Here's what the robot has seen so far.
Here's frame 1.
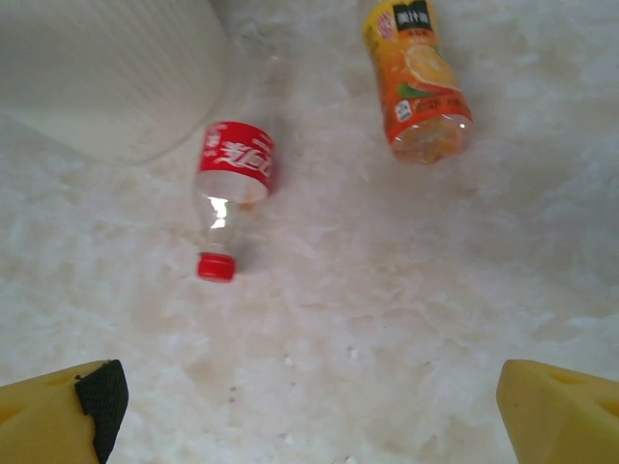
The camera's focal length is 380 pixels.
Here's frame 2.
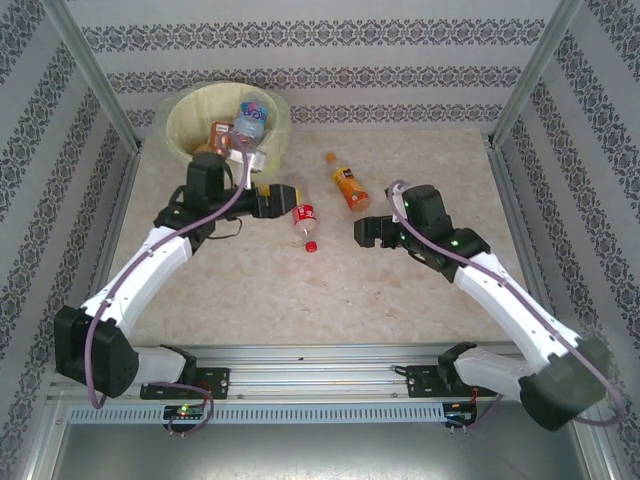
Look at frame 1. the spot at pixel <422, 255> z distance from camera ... 29 centimeters.
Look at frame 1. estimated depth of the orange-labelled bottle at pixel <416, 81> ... 27 centimeters.
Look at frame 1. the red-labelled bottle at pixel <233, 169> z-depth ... 30 centimeters.
